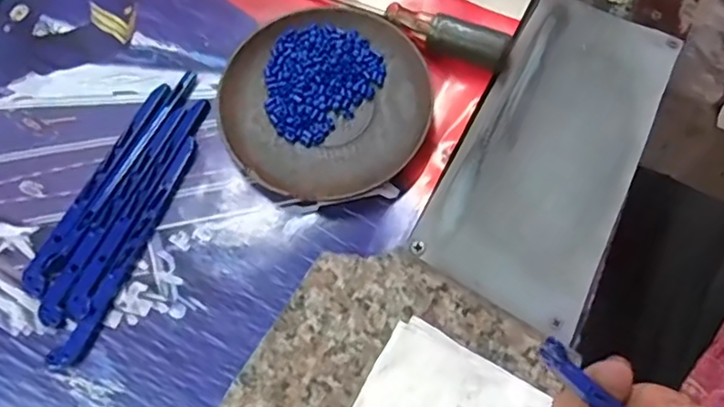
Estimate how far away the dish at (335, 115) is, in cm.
32.7
